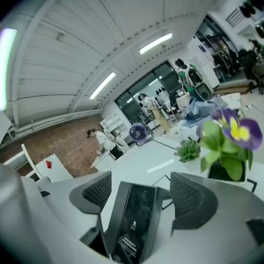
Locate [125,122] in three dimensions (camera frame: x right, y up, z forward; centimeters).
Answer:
(-36.2, 51.6, 399.3)

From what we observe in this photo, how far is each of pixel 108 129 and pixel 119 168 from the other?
3.27m

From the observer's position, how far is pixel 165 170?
0.831 feet

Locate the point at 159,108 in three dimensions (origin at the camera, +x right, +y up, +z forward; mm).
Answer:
(835, 696, 2192)

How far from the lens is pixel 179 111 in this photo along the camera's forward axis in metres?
2.73

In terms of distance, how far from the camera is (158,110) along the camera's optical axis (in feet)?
7.24

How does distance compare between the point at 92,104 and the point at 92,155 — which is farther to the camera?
the point at 92,104

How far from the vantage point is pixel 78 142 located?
2.49 m

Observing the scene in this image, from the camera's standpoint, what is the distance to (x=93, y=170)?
2407 millimetres

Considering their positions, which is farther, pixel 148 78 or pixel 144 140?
pixel 148 78

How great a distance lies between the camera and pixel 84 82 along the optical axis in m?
1.98

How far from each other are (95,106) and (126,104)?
1.70m

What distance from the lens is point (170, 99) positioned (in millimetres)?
2756

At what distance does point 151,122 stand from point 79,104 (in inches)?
128.16

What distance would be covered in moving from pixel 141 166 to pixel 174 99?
10.056ft

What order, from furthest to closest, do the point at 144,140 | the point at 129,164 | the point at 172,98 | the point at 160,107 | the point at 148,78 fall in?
the point at 148,78
the point at 172,98
the point at 160,107
the point at 144,140
the point at 129,164

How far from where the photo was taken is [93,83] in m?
2.37

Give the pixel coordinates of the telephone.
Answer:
[134,217]
